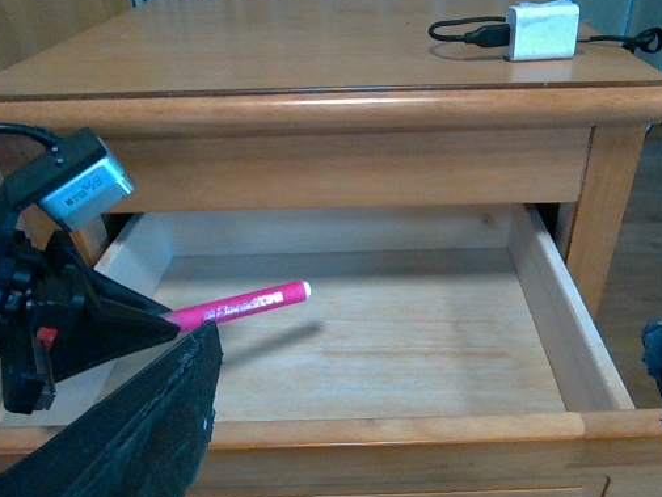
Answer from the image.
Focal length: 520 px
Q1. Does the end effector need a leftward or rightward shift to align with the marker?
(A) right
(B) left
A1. (B) left

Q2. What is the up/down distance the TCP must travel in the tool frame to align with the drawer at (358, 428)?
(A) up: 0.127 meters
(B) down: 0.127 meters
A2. (B) down: 0.127 meters

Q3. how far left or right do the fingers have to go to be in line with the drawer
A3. Left: 0.019 meters.

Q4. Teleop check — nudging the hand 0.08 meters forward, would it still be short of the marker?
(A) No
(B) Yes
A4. (B) Yes

